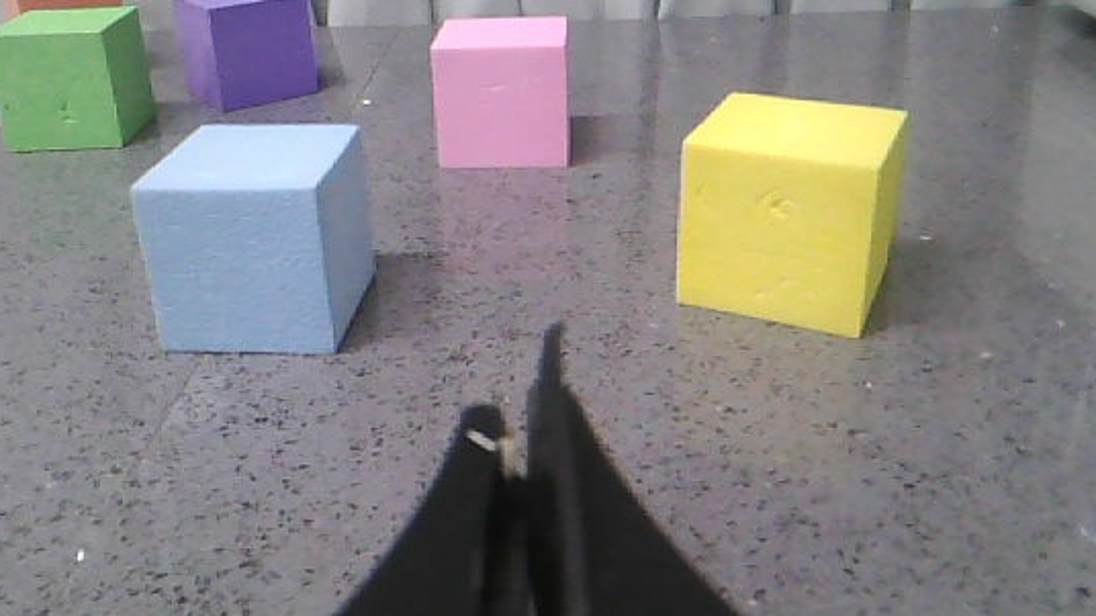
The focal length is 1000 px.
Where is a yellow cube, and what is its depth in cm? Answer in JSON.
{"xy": [794, 211], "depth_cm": 31.9}
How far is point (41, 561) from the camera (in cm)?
24.6
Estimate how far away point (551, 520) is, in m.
0.088
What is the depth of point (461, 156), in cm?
48.1
